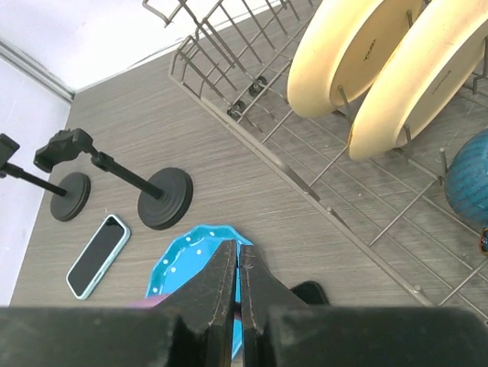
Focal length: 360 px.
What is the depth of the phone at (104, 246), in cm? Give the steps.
Actual size ≈ 15.2 cm
Edge pixels: (73, 291), (121, 222)
Apparent size = √((121 - 73)² + (291 - 222)²) = 84 px
Distance = focal length × actual size / apparent size = 360 × 15.2 / 84 = 65.1 cm
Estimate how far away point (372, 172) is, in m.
0.45
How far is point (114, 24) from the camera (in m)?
0.79
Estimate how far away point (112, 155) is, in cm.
75.3
